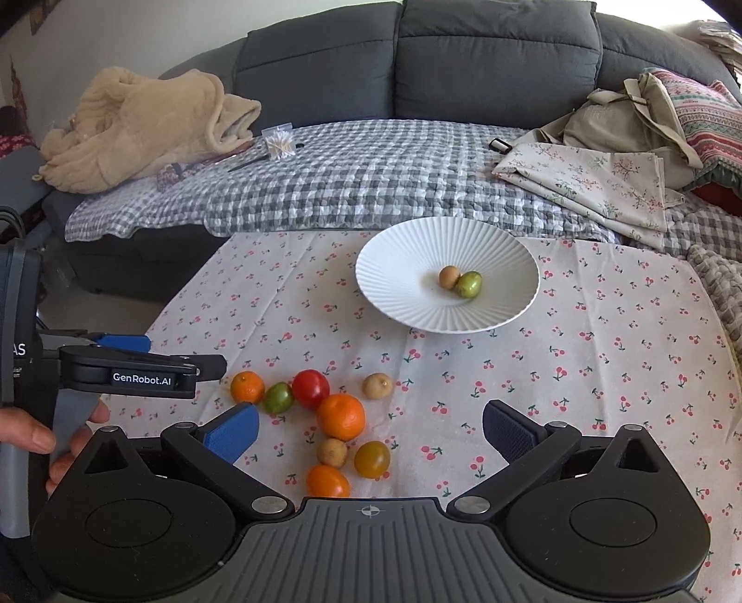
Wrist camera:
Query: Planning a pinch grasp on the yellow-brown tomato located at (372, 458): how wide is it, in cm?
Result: roughly 3.0 cm
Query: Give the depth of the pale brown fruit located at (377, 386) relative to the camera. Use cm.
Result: roughly 31.8 cm
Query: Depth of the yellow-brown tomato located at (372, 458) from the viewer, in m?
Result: roughly 0.266 m
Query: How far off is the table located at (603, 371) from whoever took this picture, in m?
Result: roughly 0.302 m
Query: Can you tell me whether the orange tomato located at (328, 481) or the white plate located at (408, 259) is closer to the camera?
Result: the orange tomato
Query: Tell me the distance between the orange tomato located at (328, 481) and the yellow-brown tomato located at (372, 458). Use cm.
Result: roughly 4.0 cm
